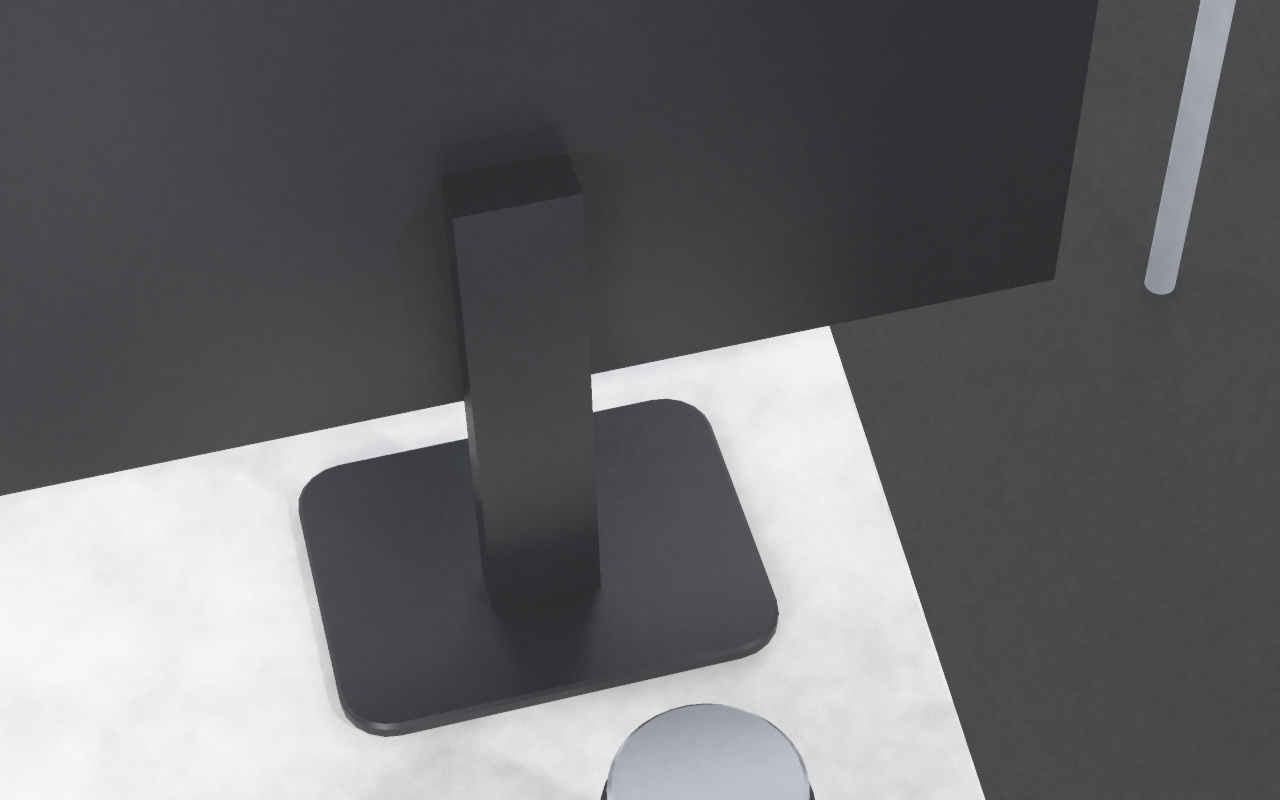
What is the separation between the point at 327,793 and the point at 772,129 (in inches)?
14.85

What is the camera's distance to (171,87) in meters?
0.944

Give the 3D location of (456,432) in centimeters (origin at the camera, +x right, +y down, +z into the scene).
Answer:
(-9.8, 1.7, 129.1)

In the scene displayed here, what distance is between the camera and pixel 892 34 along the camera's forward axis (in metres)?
1.022

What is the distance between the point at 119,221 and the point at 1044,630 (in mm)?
1176

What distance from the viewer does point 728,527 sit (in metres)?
1.232

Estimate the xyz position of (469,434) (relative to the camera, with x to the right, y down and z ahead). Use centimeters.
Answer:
(-7.9, 1.6, 112.7)

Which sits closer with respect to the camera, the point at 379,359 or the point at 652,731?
the point at 652,731

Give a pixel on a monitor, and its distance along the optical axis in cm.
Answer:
(497, 278), 103.0 cm

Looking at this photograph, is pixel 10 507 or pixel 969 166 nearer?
pixel 969 166

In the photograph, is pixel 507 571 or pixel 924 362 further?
pixel 924 362

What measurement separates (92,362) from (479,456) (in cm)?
18.1

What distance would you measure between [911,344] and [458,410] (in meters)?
0.974

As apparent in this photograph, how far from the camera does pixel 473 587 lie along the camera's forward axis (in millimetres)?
1210

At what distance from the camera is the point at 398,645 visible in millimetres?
1187

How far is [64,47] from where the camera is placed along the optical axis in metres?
0.917

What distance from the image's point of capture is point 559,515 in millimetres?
1158

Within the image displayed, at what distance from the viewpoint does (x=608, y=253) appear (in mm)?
1075
